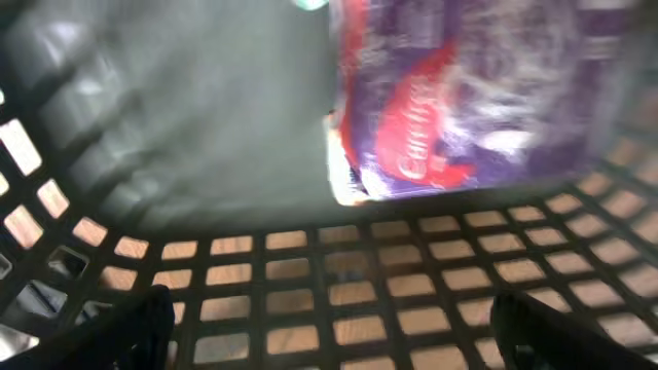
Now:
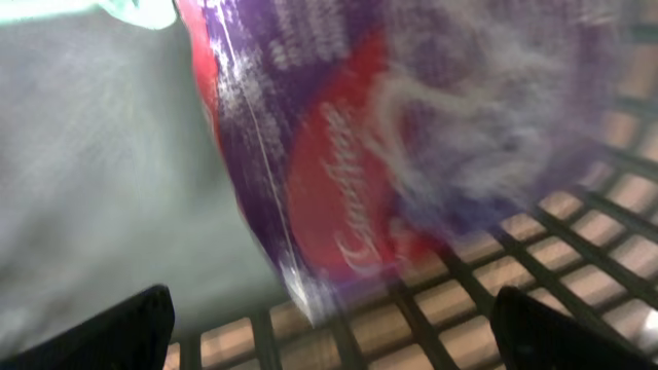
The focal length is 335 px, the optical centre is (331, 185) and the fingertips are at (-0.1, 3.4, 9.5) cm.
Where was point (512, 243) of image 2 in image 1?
[514, 221]
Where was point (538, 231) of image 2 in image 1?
[537, 218]
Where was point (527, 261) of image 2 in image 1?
[523, 238]
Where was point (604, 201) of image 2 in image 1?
[598, 207]
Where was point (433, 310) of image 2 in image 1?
[441, 256]
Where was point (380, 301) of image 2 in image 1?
[403, 239]
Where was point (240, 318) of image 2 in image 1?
[296, 230]
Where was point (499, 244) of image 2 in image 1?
[503, 218]
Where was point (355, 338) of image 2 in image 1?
[380, 259]
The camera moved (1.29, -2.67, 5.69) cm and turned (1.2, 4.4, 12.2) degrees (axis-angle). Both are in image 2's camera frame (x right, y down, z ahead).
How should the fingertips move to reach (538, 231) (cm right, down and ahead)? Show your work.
Same point in image 1: (537, 218)
Lens distortion: small
Without the rotation = (537, 218) rotated by (-1.2, -4.4, -12.2) degrees = (506, 184)
Disparity in y = 184 - 231 = -47 px
Pixels from centre = 184 - 185 = -1 px
Depth = (focal length * move down - pixels from centre * move ahead) / disparity = (335 * (-2.67) - (-1) * 5.69) / (-47) = (-894.45 - (-5.69)) / (-47) = -888.76 / (-47) = 18.9 cm
Right of the camera = (x - centre x) * depth / focal length = (538 - 331) * 18.9 / 335 = 11.7 cm
Down from the camera = (y - centre y) * depth / focal length = (231 - 185) * 18.9 / 335 = 2.6 cm
Offset = (right, down, depth) - fingertips = (11.7, 2.6, 18.9) - (-0.1, 3.4, 9.5) = (11.8, -0.8, 9.4) cm
Between the fingers? no
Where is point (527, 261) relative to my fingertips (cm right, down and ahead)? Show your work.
Same point in image 1: (523, 238)
Lens distortion: small
Without the rotation = (523, 238) rotated by (-1.2, -4.4, -12.2) degrees = (498, 205)
Disparity in y = 205 - 261 = -56 px
Pixels from centre = 205 - 185 = 20 px
Depth = (focal length * move down - pixels from centre * move ahead) / disparity = (335 * (-2.67) - 20 * 5.69) / (-56) = (-894.45 - 113.8) / (-56) = -1008.25 / (-56) = 18.0 cm
Right of the camera = (x - centre x) * depth / focal length = (527 - 331) * 18.0 / 335 = 10.5 cm
Down from the camera = (y - centre y) * depth / focal length = (261 - 185) * 18.0 / 335 = 4.1 cm
Offset = (right, down, depth) - fingertips = (10.5, 4.1, 18.0) - (-0.1, 3.4, 9.5) = (10.6, 0.7, 8.5) cm
Between the fingers? no
